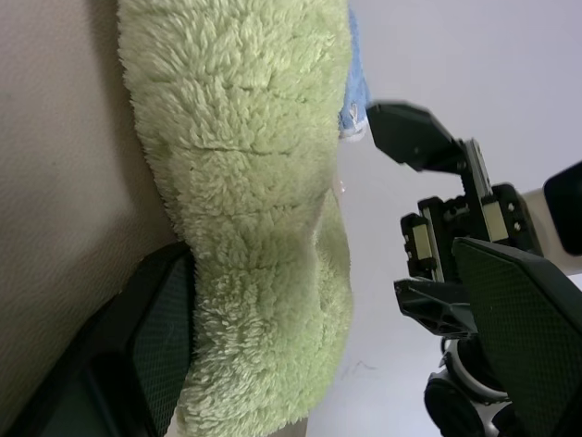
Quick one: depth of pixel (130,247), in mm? 84 millimetres
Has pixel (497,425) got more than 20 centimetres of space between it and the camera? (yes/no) Yes
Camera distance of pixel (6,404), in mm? 63 millimetres
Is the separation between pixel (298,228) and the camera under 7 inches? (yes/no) Yes
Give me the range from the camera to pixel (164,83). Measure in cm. 7.4 centimetres
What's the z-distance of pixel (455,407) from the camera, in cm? 28.7 centimetres
